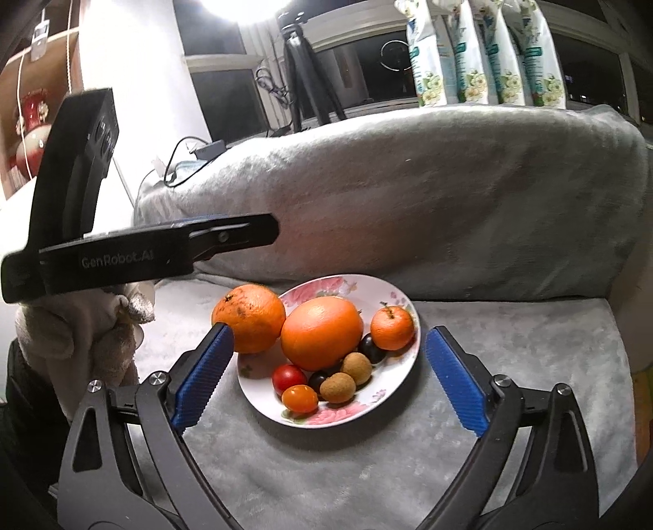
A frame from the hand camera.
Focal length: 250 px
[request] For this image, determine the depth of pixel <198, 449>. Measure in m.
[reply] About 0.167 meters
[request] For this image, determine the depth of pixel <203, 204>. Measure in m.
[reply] About 0.304 meters
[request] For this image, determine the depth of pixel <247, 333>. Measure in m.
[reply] About 0.199 meters
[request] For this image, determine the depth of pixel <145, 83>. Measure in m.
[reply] About 0.406 meters
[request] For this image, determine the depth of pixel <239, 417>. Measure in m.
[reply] About 0.199 meters
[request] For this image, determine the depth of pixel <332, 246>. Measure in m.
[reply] About 0.266 meters
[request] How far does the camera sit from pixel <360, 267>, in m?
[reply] About 0.275 meters
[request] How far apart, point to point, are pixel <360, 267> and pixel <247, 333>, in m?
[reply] About 0.140 meters
